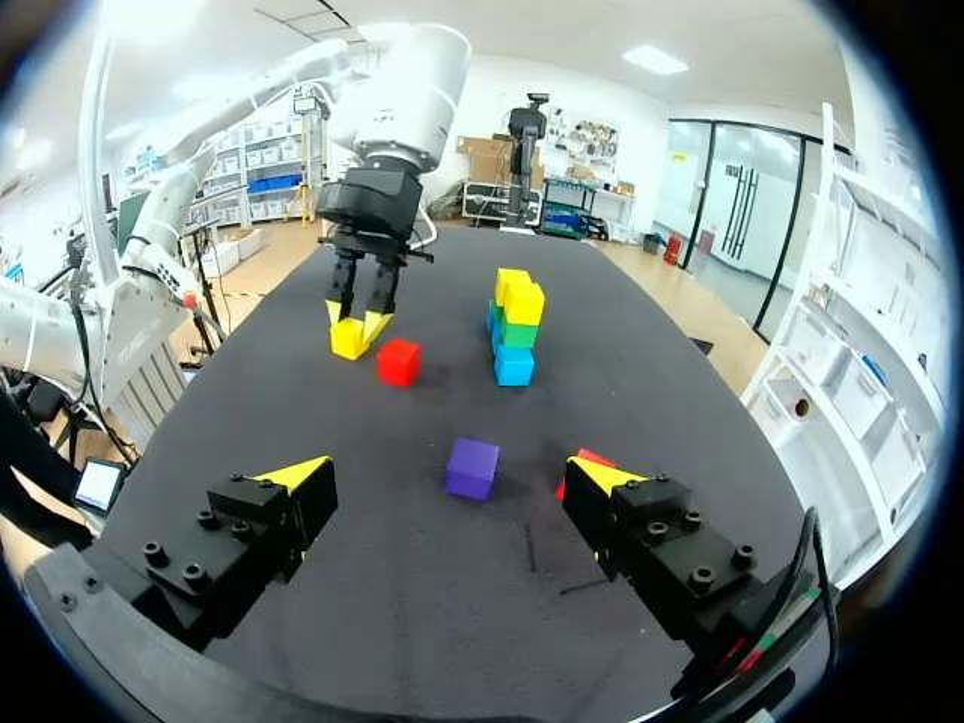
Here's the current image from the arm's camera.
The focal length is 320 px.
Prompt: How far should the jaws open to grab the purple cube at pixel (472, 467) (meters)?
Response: 0.030

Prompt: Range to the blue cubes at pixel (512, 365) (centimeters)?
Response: 29.2

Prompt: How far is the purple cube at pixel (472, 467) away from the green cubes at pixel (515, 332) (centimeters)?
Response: 14.1

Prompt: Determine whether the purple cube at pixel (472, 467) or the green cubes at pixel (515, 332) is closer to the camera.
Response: purple cube

